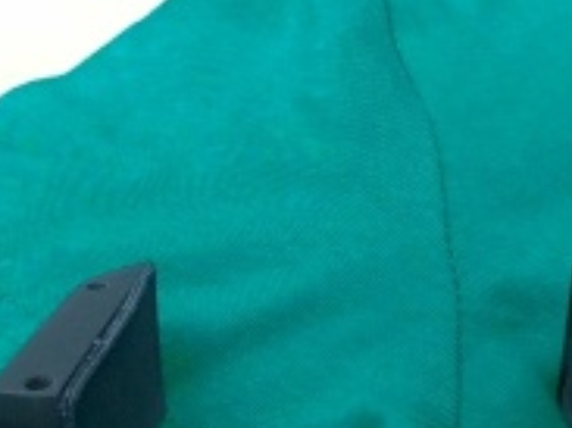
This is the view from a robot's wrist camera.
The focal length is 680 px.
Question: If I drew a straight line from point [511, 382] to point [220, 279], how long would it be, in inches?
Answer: 1.8 in

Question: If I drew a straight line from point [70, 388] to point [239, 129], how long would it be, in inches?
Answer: 2.7 in

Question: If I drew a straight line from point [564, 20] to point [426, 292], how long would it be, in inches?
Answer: 3.1 in

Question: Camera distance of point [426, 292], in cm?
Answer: 10.1 cm

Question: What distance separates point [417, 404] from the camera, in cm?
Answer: 9.1 cm

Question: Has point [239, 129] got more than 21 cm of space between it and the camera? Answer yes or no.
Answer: no

